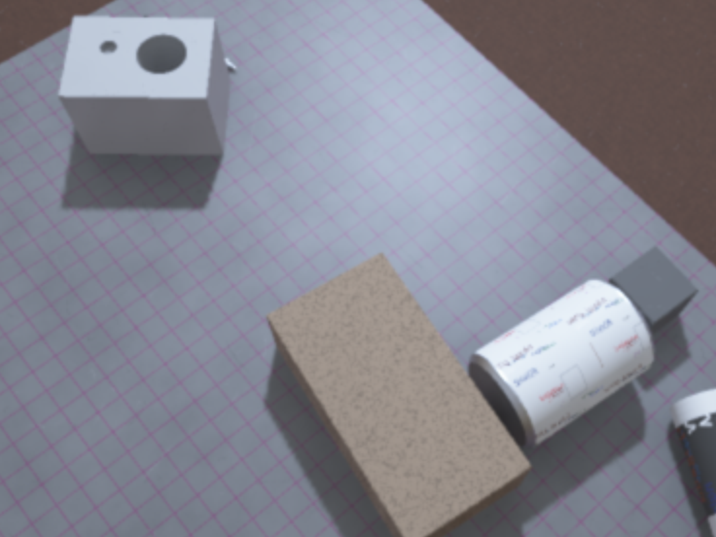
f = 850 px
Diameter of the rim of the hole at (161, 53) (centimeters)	3.7 cm
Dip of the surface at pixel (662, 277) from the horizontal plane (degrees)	0°
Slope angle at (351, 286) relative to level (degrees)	0°
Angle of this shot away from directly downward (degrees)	26°
